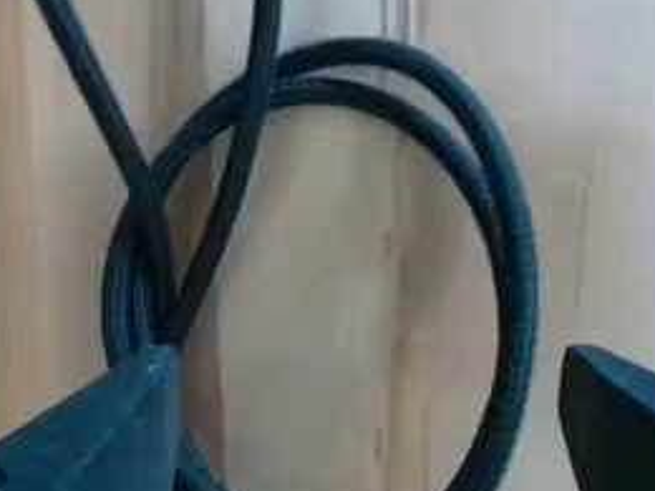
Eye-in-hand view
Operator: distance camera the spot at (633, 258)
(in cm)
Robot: 14.9
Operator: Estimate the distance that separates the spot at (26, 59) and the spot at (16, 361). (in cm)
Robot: 7.1
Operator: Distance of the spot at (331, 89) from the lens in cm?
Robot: 16.1
